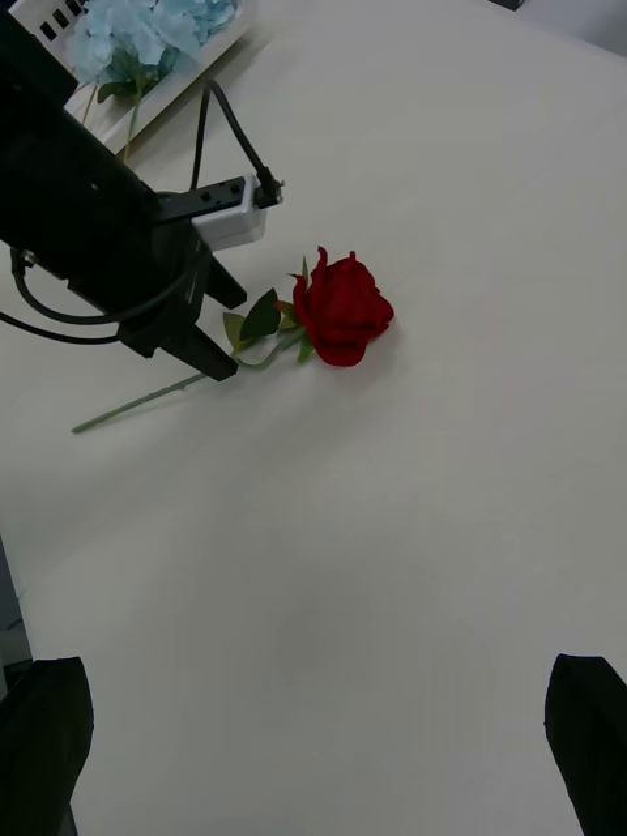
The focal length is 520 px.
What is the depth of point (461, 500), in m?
0.35
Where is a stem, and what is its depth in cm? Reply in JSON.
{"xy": [182, 384], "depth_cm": 48.7}
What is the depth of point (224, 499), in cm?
42.6
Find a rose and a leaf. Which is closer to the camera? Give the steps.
Rose: at (342, 308), depth ≈ 38.2 cm
Leaf: at (264, 318), depth ≈ 44.6 cm
Depths: 38.2 < 44.6
Closer: rose
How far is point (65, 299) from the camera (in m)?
0.60
